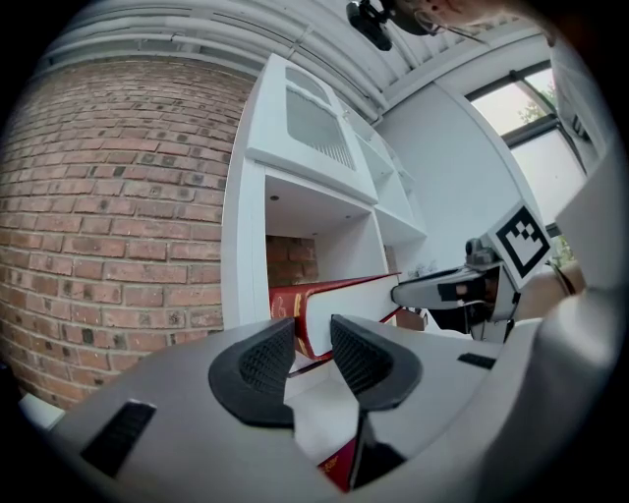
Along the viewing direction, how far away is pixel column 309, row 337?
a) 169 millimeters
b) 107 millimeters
b)
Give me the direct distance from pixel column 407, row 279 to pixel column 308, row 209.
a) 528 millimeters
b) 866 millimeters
b)
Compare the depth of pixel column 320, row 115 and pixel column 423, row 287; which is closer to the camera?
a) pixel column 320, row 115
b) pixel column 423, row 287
b)
